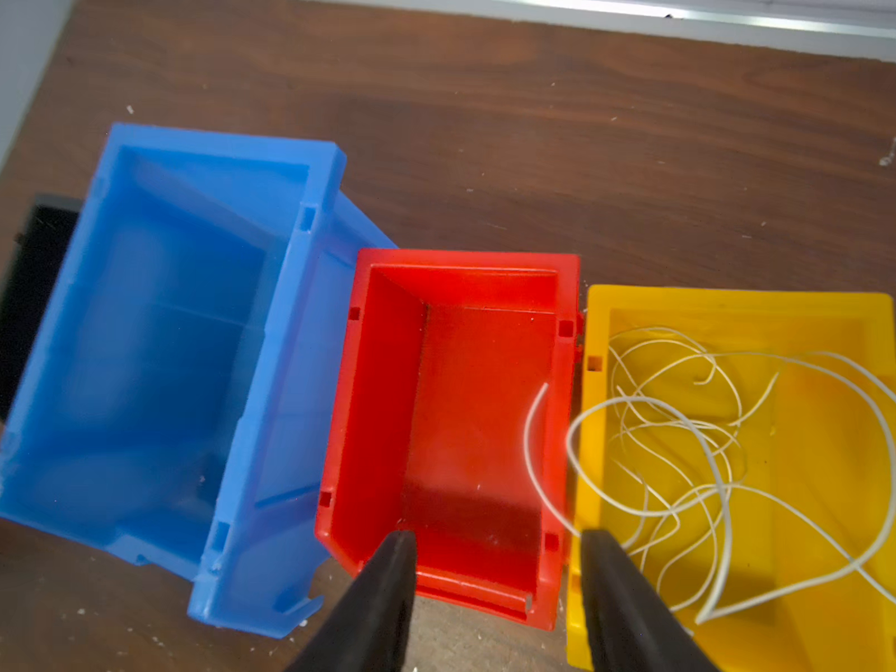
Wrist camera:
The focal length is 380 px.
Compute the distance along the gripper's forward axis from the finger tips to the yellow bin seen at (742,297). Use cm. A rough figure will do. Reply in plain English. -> Approximately 10 cm.
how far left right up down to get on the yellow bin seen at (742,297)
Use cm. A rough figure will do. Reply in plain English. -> Move 12 cm to the right and 3 cm up.
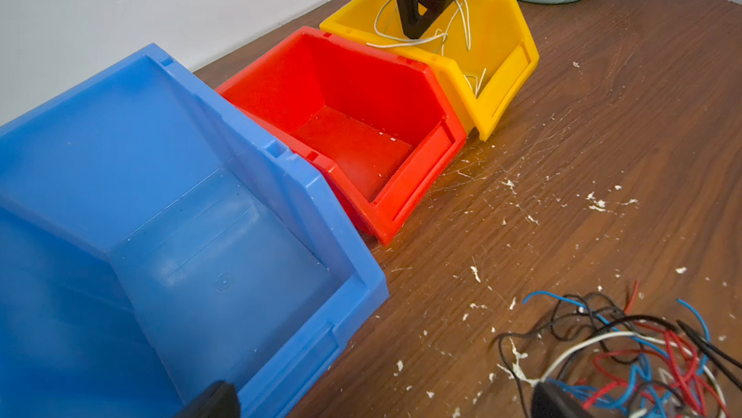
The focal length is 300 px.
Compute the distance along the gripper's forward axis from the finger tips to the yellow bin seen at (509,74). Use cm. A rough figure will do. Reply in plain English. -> Approximately 25 cm.
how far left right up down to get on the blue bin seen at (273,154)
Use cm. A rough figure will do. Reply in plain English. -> Move 6 cm to the left and 4 cm up.
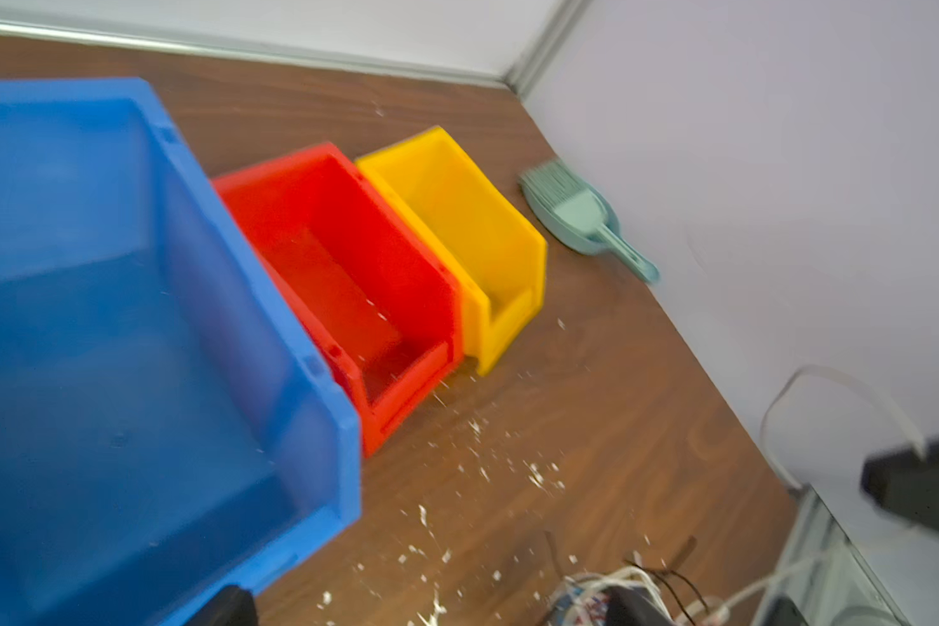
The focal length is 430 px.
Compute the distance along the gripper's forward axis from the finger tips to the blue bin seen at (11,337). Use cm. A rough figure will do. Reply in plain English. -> Approximately 16 cm.
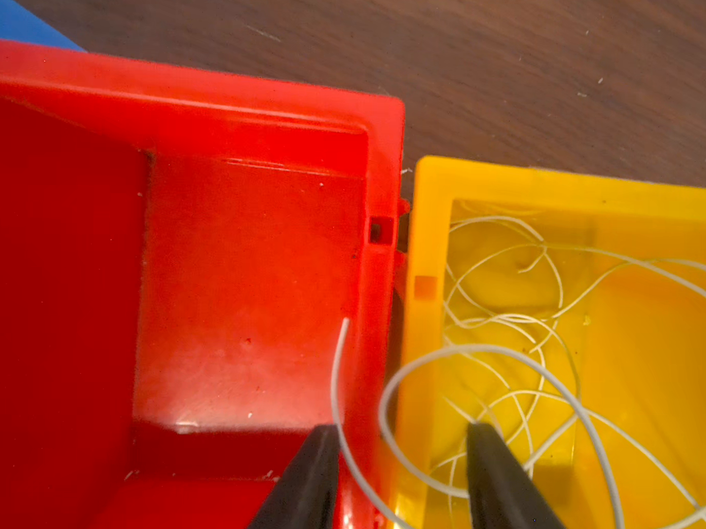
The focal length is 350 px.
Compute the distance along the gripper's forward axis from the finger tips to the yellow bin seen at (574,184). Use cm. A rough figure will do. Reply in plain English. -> Approximately 5 cm.
